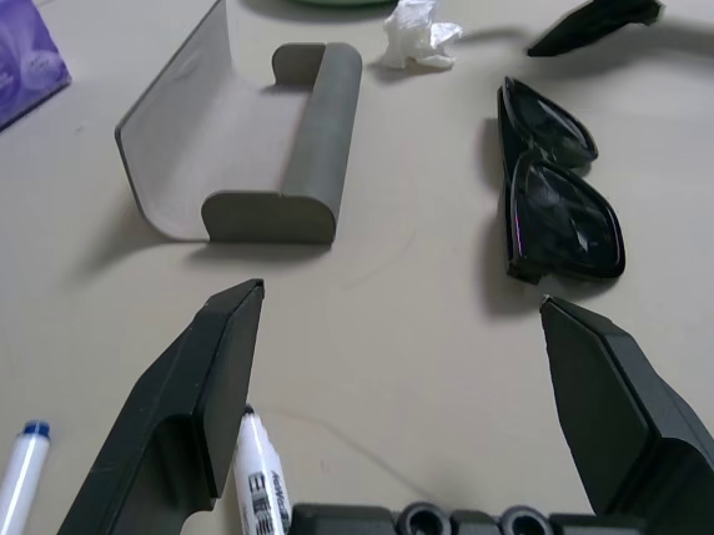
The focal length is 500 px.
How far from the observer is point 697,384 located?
168mm

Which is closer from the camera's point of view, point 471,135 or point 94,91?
point 471,135

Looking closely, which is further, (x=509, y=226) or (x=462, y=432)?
(x=509, y=226)

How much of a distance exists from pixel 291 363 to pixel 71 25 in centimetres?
40.7

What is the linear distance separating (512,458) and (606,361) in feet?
0.239

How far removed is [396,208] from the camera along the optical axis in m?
0.240

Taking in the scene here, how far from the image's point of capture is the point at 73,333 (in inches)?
7.66

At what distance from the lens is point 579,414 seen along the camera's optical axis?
102mm

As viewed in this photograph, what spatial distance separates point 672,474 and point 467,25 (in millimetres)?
389

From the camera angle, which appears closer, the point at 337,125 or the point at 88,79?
the point at 337,125

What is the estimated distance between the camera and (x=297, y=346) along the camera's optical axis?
186mm

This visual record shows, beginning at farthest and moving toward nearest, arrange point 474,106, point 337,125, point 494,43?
point 494,43 > point 474,106 > point 337,125

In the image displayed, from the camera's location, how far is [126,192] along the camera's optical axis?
25.9 centimetres

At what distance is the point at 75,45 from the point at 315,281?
33.3 centimetres

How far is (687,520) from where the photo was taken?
75mm

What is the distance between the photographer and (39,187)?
26.5 cm

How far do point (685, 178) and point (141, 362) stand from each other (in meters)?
0.270

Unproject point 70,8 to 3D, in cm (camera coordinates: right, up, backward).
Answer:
(-26.2, 23.8, -45.3)

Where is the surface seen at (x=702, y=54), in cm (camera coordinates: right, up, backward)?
(23.9, 14.8, -34.0)

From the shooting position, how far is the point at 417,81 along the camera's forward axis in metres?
0.330

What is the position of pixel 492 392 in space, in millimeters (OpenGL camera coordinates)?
(47, -44, -169)

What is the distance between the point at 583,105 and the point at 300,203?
0.202 m

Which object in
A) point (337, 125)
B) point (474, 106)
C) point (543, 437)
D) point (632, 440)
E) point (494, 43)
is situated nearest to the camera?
point (632, 440)
